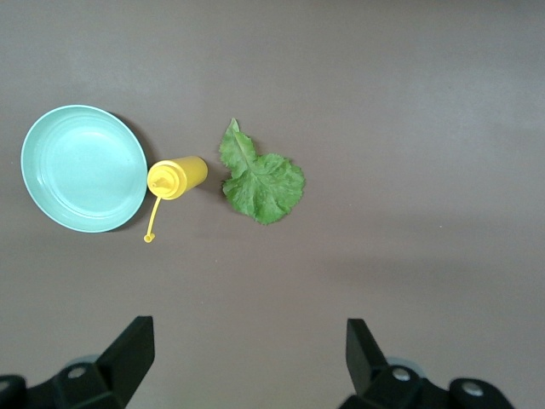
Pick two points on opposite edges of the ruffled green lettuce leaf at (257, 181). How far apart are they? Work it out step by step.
True size: about 14.5 cm
Edges: (219, 153), (292, 207)
Apparent size = sqrt((292 - 219)^2 + (207 - 153)^2) = 91 px
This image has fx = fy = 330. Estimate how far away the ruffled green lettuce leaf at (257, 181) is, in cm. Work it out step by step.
Distance from the camera = focal length * true size / apparent size = 330 * 14.5 / 91 = 52.6 cm
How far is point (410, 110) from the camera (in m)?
0.504
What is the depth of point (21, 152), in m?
0.502
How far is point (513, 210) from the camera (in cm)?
53.3
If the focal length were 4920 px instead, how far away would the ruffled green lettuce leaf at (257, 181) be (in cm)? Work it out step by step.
Distance from the camera = focal length * true size / apparent size = 4920 * 14.5 / 91 = 784.0 cm
